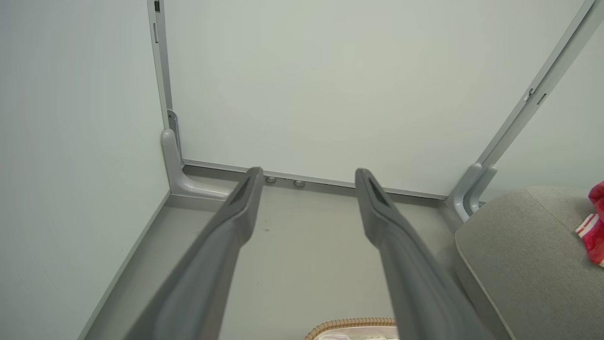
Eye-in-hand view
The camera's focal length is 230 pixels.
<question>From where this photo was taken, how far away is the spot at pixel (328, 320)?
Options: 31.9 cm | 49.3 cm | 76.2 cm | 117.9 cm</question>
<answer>49.3 cm</answer>
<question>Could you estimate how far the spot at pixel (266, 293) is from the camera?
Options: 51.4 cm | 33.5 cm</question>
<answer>51.4 cm</answer>
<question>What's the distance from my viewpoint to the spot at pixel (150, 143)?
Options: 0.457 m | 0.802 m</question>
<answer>0.457 m</answer>
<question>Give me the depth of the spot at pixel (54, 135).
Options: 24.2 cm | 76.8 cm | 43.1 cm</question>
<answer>24.2 cm</answer>
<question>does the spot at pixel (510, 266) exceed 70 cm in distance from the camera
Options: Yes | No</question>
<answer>No</answer>
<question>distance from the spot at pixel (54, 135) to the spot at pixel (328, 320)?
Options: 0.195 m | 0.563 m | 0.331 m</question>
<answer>0.563 m</answer>
